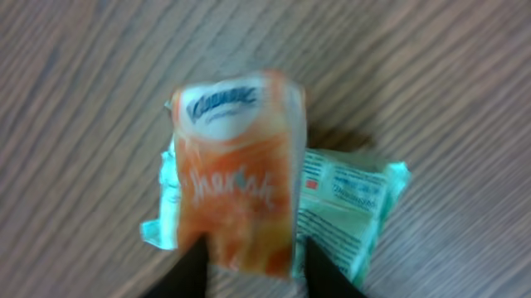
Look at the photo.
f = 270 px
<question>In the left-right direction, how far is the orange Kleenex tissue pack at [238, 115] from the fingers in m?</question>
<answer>0.008 m to the left.</answer>
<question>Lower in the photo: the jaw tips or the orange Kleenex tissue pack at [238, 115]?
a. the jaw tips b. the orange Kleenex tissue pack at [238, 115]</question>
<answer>a</answer>
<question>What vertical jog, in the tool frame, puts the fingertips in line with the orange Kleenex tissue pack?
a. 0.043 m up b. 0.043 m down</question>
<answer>a</answer>
